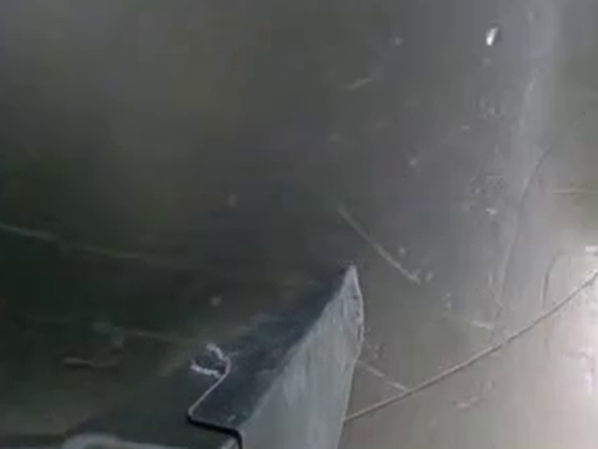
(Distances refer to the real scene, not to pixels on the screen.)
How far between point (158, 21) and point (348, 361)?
0.065 metres

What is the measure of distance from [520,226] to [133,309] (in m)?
0.084

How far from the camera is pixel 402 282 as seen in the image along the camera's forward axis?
0.139 metres

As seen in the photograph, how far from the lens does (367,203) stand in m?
0.135

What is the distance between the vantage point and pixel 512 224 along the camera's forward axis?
0.148m

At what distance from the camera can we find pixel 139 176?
0.120 metres

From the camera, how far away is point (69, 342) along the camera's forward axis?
0.117 meters

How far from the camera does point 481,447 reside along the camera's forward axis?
0.488 ft

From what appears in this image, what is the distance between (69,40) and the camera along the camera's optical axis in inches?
4.50

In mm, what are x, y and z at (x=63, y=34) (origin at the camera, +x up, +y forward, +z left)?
(30, 114, 36)

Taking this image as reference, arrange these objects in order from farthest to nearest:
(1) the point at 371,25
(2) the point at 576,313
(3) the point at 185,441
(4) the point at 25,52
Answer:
(2) the point at 576,313 → (1) the point at 371,25 → (4) the point at 25,52 → (3) the point at 185,441

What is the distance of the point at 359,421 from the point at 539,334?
4.9cm

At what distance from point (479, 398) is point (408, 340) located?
0.078 ft

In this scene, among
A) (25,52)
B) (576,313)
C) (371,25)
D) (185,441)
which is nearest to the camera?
(185,441)

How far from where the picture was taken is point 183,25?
120 millimetres

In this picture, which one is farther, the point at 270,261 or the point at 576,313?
the point at 576,313

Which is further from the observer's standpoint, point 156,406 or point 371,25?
point 371,25

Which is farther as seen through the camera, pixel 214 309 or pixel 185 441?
pixel 214 309

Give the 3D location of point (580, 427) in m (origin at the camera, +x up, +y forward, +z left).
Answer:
(-0.051, 0.160, -0.070)

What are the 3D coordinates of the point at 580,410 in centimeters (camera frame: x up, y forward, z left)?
(-4.7, 15.9, -7.0)

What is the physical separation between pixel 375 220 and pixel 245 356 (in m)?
0.066

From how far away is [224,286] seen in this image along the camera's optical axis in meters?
0.126
